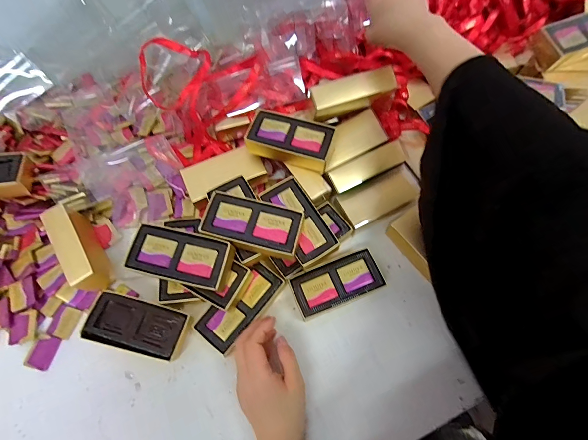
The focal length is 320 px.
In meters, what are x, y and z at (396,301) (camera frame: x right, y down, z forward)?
(0.135, 0.108, 0.417)

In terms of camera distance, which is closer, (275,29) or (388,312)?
(388,312)

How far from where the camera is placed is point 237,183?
0.422 metres

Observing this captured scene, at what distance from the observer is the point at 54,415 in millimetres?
379

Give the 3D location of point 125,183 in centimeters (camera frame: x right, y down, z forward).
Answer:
(-25.7, -5.6, 48.2)

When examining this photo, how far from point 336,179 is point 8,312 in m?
0.480

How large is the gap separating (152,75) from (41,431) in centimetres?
50.0

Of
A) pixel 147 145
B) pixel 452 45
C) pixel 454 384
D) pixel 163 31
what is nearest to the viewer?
pixel 452 45

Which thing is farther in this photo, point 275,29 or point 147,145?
point 275,29

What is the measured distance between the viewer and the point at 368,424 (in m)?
0.376

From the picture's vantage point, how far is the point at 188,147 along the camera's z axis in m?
0.503

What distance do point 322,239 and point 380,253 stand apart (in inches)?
4.12

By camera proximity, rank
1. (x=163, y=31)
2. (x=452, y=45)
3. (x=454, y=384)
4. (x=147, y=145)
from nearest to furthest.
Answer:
(x=452, y=45), (x=454, y=384), (x=147, y=145), (x=163, y=31)

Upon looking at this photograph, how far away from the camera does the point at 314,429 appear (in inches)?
14.50

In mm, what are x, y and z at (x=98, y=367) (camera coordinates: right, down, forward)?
(-245, 185, 396)

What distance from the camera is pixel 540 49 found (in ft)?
1.588

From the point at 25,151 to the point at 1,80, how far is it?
134mm

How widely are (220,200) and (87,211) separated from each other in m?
0.238

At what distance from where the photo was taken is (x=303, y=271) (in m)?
0.405

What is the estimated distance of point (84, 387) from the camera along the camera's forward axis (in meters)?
0.393

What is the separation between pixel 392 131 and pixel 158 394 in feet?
1.524

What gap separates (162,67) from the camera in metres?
0.493

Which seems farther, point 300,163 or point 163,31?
point 163,31
